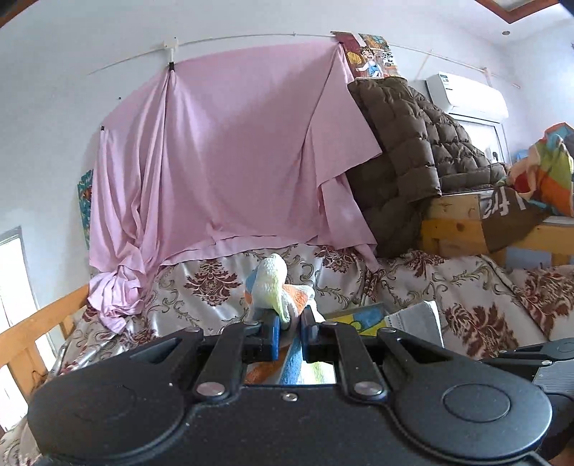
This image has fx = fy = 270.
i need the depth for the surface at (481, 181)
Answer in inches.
28 in
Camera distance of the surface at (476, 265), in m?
0.52 m
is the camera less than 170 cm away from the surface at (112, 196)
yes
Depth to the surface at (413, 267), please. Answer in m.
0.70 m
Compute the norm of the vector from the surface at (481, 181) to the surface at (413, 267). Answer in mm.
401 mm
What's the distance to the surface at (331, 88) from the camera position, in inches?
39 in
